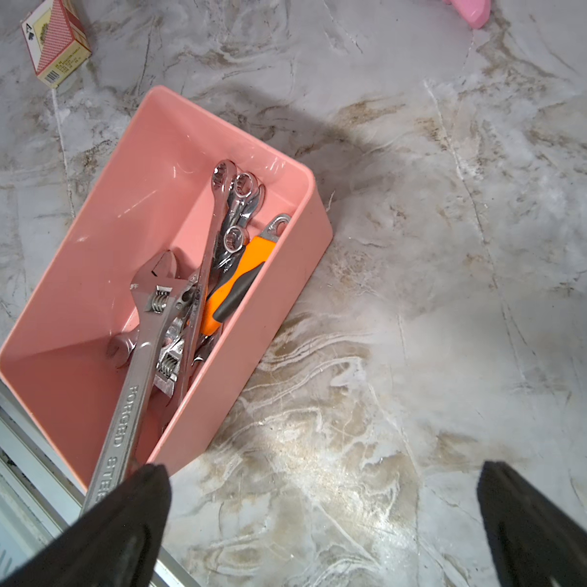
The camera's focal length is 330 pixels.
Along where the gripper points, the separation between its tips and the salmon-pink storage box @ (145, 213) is 215 millimeters.
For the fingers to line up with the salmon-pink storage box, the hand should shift 156 millimeters to the left.
